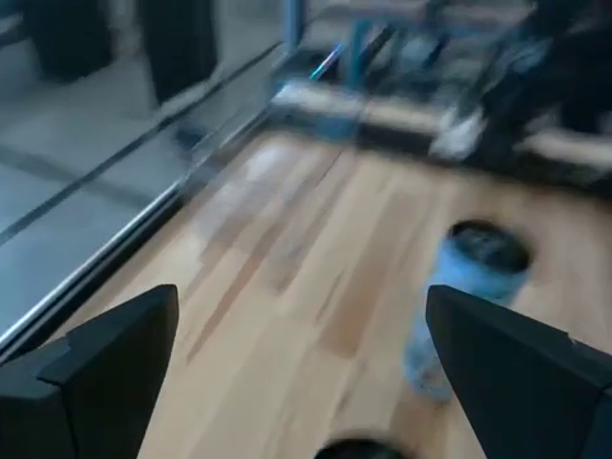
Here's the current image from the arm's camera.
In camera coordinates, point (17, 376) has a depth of 56 mm.
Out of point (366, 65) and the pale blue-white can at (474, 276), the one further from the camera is point (366, 65).
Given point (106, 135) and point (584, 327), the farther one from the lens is point (106, 135).
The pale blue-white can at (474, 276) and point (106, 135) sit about 2578 mm from each other.
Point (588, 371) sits 66 mm from the camera.
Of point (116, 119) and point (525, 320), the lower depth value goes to point (525, 320).
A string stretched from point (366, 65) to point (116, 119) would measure 1690 mm.
